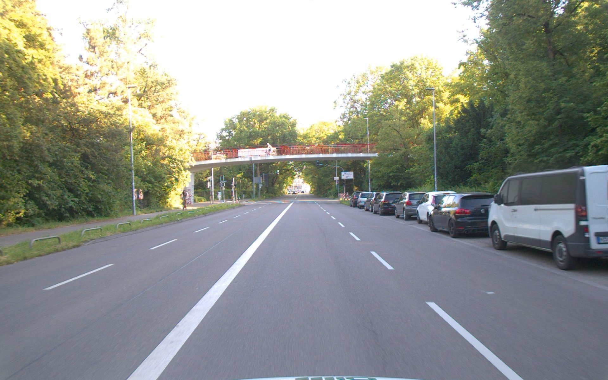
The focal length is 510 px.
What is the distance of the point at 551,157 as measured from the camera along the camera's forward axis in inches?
746

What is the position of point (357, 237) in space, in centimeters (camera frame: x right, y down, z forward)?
(166, 160, 1722)

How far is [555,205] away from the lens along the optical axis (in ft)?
34.4

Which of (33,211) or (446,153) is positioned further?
(446,153)

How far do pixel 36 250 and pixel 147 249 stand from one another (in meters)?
3.17

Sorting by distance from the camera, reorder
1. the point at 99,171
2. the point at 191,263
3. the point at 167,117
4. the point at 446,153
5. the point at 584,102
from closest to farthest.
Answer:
1. the point at 191,263
2. the point at 584,102
3. the point at 99,171
4. the point at 446,153
5. the point at 167,117

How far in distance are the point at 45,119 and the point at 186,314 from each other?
21.9 m

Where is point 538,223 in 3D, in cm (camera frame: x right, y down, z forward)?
(508, 77, 1129)

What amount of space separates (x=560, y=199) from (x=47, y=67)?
57.8 ft

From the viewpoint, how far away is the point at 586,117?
1976 centimetres

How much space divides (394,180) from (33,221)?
37773 millimetres

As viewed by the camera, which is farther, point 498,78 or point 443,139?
point 498,78

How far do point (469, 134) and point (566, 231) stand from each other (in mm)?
24177

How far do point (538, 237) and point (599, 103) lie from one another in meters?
11.0

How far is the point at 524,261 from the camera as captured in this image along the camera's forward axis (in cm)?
1146

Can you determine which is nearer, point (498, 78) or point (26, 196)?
point (26, 196)

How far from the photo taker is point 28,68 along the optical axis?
17.6 meters

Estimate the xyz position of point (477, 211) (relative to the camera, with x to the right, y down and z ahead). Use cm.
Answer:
(552, 76, 1673)

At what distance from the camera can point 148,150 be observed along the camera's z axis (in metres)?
46.2

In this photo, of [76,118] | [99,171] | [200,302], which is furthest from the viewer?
[99,171]

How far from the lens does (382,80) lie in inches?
3012

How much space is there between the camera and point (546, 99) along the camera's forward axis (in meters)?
19.4

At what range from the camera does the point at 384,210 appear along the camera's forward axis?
32.9m
